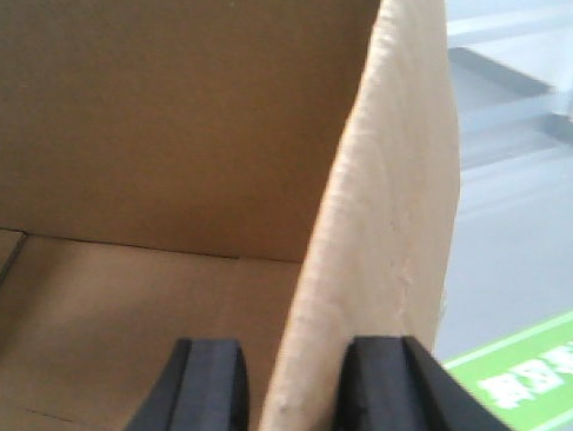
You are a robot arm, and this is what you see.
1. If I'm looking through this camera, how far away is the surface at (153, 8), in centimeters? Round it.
approx. 23 cm
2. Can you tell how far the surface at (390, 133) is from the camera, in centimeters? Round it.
approx. 13 cm
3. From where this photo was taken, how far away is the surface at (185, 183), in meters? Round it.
approx. 0.32 m
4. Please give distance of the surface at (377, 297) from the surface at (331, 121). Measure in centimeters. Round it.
approx. 16 cm
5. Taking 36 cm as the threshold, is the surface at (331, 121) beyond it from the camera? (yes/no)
no
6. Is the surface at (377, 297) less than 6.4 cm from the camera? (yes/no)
no
